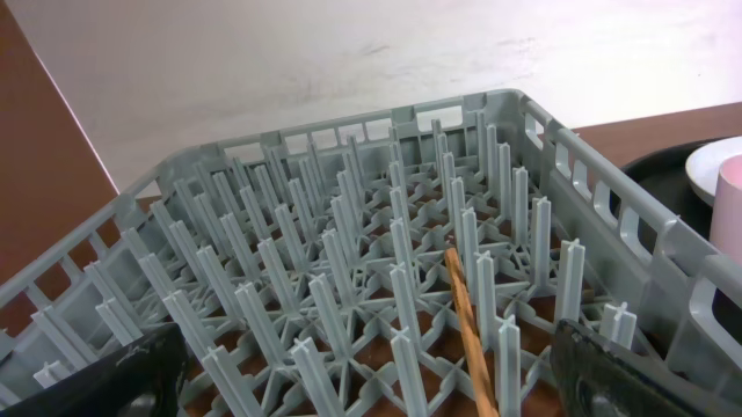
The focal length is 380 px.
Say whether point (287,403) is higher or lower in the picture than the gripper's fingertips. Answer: Lower.
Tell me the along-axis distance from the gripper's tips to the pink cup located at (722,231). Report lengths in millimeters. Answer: 163 mm.
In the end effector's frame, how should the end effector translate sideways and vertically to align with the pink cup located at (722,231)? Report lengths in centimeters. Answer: Right 25.2 cm, down 5.9 cm.
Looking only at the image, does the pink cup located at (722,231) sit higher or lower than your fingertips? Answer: Higher.
